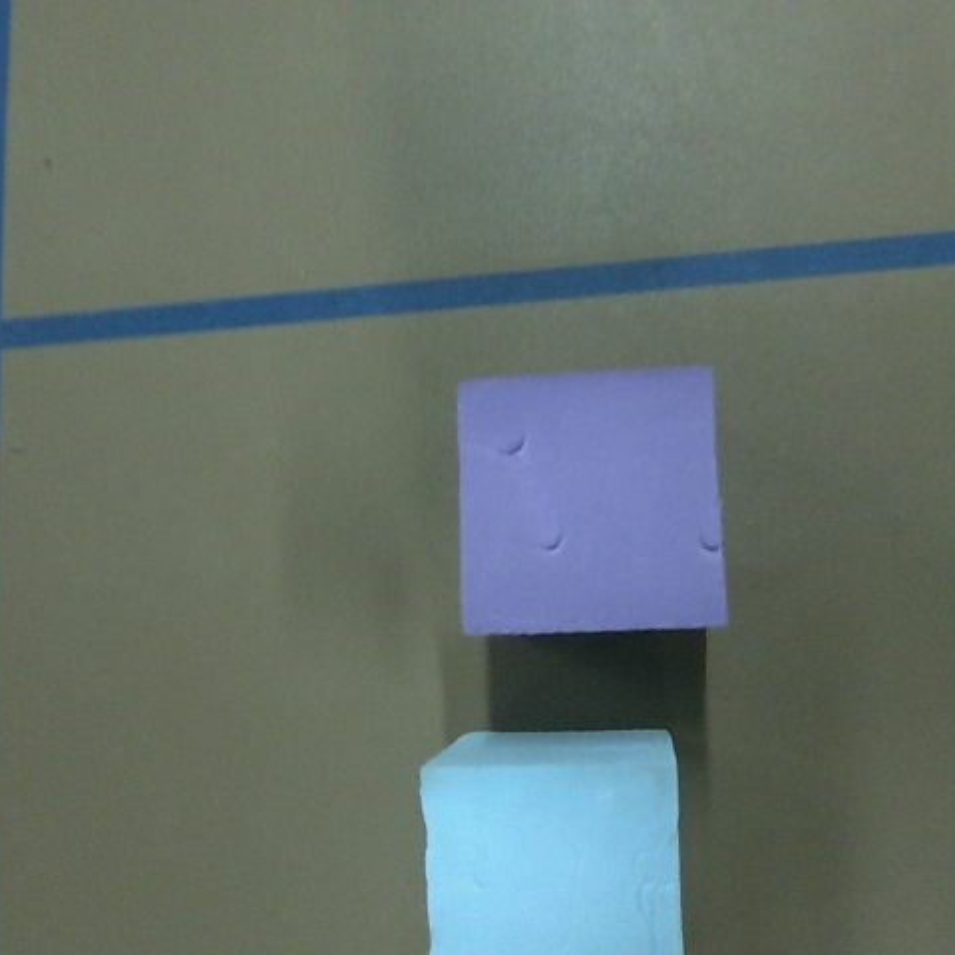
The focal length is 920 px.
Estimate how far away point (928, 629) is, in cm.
25.7
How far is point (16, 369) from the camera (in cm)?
30.2
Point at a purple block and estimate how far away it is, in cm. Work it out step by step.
Position in the image: (591, 498)
Opposite edges: (458, 508), (719, 497)
Size in pixels = sqrt((719 - 458)**2 + (508 - 497)**2) = 261 px
True size ~ 6.0 cm
Depth = focal length * true size / size in pixels = 920 * 6.0 / 261 = 21.1 cm
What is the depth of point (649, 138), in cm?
28.5
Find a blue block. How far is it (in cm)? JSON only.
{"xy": [554, 846], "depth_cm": 20.4}
